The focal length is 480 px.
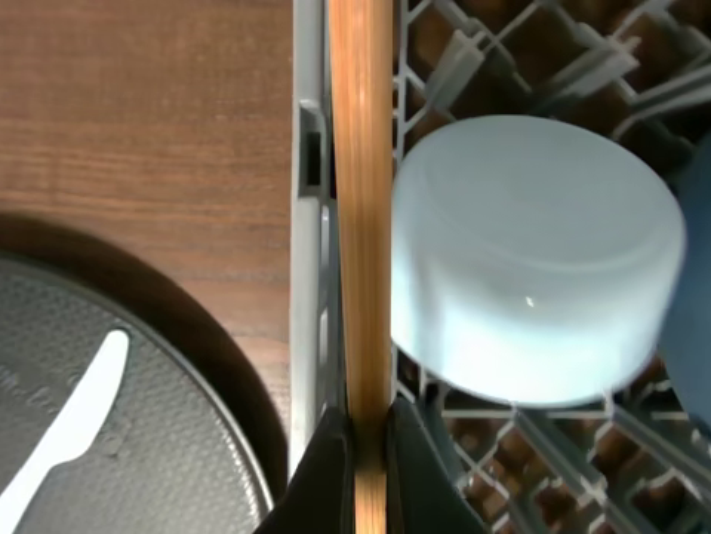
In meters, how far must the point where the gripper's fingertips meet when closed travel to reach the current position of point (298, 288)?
0.076

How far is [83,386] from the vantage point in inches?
10.40

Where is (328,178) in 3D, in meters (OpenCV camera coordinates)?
(-0.009, -0.031, 0.169)

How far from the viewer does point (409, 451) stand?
0.238 ft

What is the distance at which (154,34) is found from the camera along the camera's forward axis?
25.1 cm

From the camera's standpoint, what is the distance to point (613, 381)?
0.157 meters

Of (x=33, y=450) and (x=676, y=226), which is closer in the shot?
(x=676, y=226)

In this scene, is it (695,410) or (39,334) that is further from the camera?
(39,334)

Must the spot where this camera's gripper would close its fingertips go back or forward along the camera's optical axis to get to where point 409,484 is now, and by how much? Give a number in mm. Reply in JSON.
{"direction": "back", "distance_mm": 30}

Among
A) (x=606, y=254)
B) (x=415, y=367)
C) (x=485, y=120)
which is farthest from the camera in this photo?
(x=415, y=367)

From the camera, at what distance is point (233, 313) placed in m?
0.265

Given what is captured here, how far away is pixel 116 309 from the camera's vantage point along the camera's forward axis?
258 mm

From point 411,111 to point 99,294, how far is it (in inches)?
7.42

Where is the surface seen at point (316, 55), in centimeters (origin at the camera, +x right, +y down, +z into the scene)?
(-1.3, -6.9, 15.6)

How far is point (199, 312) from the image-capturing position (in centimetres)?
26.5

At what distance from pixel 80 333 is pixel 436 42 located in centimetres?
24.2

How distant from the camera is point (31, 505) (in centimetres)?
27.3

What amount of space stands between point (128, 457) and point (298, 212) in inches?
7.81

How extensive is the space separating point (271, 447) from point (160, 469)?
0.205 ft

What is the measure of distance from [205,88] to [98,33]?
6.1cm

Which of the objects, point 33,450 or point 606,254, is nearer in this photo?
point 606,254

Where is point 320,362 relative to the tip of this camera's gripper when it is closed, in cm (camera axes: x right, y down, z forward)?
(-1.5, -0.1, 7.5)

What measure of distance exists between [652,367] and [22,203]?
0.347 m

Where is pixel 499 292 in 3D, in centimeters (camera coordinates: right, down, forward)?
(4.3, 0.8, 14.2)

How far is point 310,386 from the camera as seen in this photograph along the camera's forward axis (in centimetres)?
16.5

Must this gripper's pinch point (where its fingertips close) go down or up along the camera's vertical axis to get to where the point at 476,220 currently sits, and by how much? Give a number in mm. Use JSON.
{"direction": "up", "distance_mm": 49}

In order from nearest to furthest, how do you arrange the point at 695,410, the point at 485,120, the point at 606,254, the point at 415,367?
the point at 606,254, the point at 485,120, the point at 695,410, the point at 415,367
